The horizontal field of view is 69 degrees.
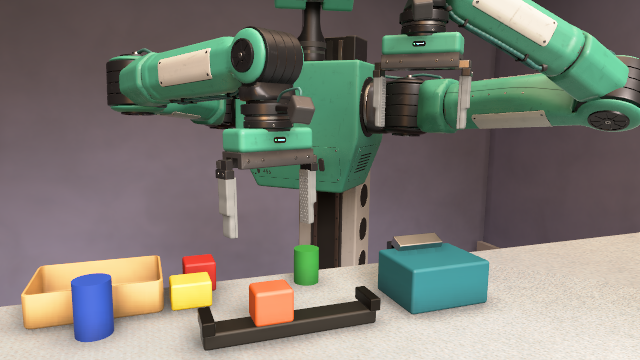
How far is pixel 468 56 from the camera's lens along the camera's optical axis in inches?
129.81

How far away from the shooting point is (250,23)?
272.4 cm

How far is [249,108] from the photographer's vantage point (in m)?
0.564

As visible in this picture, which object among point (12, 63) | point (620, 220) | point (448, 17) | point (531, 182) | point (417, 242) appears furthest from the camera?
point (531, 182)

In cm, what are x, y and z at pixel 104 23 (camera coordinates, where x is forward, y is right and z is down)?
(245.4, -113.9, -82.7)

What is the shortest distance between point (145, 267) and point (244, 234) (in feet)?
6.961

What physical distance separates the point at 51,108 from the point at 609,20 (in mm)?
3038

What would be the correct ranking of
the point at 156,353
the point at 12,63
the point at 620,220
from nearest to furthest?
the point at 156,353 < the point at 12,63 < the point at 620,220

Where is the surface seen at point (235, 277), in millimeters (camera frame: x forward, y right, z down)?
(2911, -530, 611)

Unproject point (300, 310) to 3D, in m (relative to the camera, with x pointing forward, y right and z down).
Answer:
(0.647, -0.027, 0.182)

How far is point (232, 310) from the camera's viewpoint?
0.696 metres

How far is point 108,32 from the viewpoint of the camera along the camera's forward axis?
2467 mm

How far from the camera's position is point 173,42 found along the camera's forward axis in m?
2.589

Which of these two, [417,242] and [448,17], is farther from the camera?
[417,242]

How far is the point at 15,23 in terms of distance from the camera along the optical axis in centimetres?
231.5

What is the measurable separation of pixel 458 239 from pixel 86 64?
2.718 m

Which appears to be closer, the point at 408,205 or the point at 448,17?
the point at 448,17

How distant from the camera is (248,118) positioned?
1.878ft

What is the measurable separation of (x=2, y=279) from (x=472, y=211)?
9.946 feet

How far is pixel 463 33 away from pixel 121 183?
2.450m

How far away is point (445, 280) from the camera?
0.698 meters

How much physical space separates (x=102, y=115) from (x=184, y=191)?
603mm

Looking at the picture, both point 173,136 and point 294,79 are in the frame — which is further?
point 173,136
